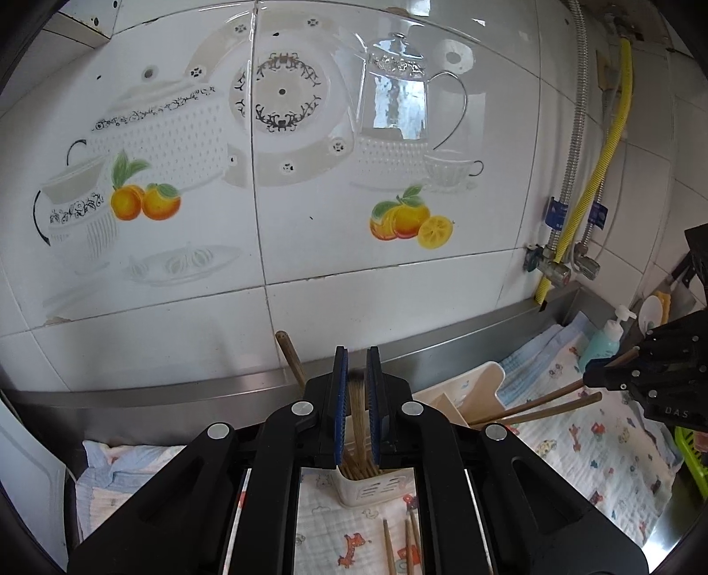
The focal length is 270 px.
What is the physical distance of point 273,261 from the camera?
227mm

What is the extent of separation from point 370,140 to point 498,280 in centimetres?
27.5

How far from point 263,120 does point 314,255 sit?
4.87 inches

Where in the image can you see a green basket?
(690, 451)

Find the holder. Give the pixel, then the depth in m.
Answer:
(367, 486), 0.182 m

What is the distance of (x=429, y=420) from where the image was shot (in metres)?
0.07

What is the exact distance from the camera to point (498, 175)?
26.5 centimetres

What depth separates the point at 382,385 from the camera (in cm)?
8.9

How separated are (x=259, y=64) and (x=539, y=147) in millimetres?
335

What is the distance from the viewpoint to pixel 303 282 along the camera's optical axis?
0.25 meters

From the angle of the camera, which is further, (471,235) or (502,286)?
(502,286)

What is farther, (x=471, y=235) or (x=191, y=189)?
(x=471, y=235)

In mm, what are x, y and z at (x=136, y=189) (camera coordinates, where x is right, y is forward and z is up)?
(-169, 148, 74)

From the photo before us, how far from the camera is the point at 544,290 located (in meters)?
0.41

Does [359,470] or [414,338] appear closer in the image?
[359,470]

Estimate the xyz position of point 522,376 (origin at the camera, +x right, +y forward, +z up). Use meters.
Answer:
(0.301, 0.410, -0.164)

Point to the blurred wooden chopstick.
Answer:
(356, 397)

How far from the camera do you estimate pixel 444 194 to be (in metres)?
0.25

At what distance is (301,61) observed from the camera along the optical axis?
14.8 centimetres

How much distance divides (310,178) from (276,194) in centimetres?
3.0
